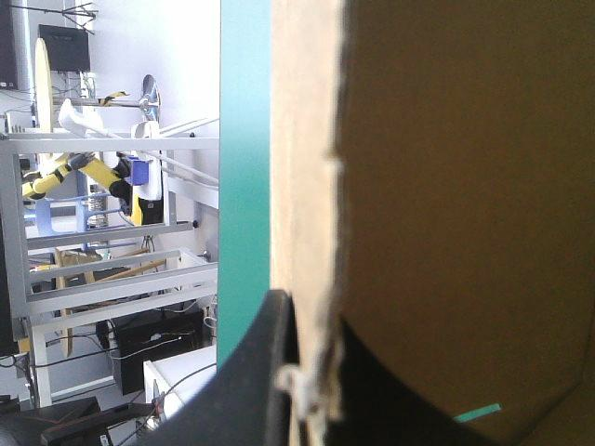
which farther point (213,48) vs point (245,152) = point (213,48)
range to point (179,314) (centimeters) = 287
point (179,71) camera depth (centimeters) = 336
